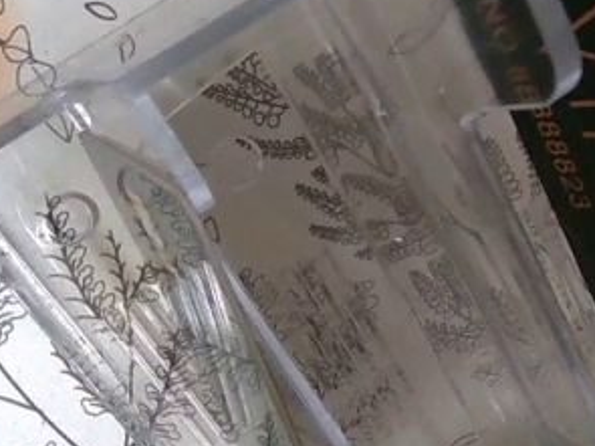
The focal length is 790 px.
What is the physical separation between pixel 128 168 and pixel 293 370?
0.044 m

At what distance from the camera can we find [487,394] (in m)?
0.147

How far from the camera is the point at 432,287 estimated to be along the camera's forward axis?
0.454ft

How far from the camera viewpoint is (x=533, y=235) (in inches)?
5.48

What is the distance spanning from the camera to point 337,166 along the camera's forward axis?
127 millimetres

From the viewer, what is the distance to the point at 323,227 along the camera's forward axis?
0.129 metres

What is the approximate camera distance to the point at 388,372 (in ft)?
0.462

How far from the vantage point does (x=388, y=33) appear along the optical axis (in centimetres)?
12.2

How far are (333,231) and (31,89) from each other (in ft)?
0.167

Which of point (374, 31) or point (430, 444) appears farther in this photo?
point (430, 444)

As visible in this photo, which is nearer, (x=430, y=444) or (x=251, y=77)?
(x=251, y=77)

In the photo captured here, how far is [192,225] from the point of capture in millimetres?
123

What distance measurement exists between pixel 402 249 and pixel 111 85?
0.055 meters

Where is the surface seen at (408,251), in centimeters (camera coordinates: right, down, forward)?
(1.9, 0.5, 13.5)

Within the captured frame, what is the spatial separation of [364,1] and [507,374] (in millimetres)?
74

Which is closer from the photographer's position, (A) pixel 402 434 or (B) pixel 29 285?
(B) pixel 29 285

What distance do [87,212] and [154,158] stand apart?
0.042ft

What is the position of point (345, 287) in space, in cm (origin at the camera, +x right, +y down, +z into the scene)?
(0.8, 1.1, 13.4)

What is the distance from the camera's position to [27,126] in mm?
114

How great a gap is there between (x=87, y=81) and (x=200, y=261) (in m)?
0.032

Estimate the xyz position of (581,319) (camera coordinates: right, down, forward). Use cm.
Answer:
(5.3, 1.8, 14.5)
